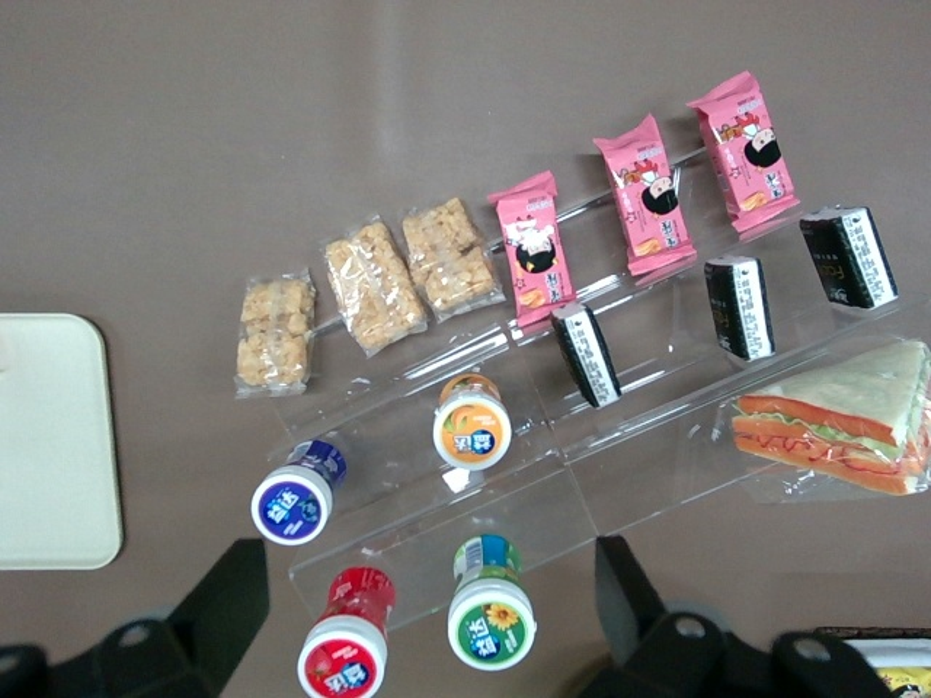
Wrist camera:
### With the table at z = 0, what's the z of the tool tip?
404 millimetres.

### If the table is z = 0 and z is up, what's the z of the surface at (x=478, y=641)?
232 millimetres.

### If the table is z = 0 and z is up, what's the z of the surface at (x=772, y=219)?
56 millimetres.

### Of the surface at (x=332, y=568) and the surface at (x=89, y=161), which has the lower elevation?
The surface at (x=89, y=161).

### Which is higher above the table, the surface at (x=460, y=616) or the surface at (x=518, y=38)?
The surface at (x=460, y=616).

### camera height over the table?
548 millimetres.

